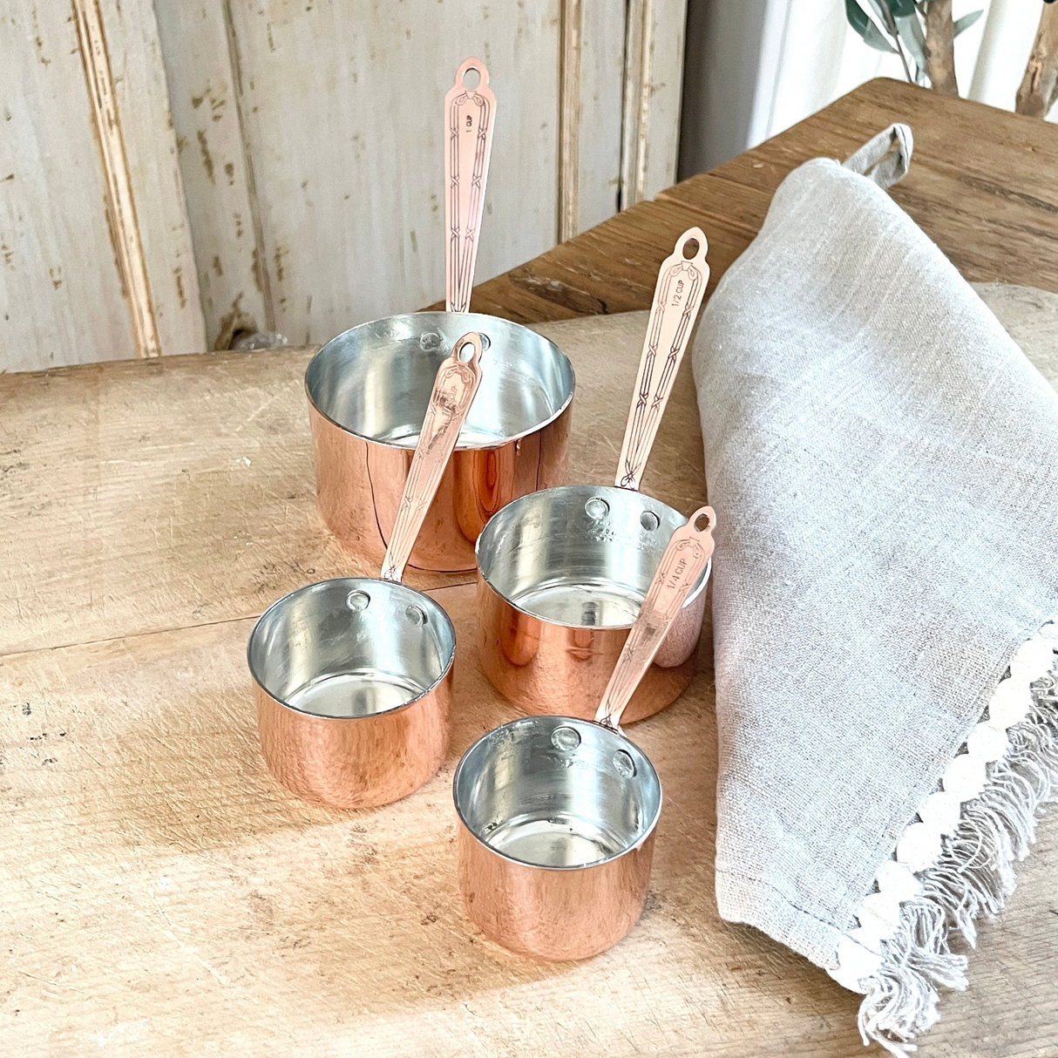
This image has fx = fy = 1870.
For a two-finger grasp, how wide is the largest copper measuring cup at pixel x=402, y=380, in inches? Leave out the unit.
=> 3.3
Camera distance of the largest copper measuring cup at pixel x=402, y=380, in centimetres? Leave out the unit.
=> 64.0
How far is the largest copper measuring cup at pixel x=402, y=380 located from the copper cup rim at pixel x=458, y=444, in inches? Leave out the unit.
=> 2.8
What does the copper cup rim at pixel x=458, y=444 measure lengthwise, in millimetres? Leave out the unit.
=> 81
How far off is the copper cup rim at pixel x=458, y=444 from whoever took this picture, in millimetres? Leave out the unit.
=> 577
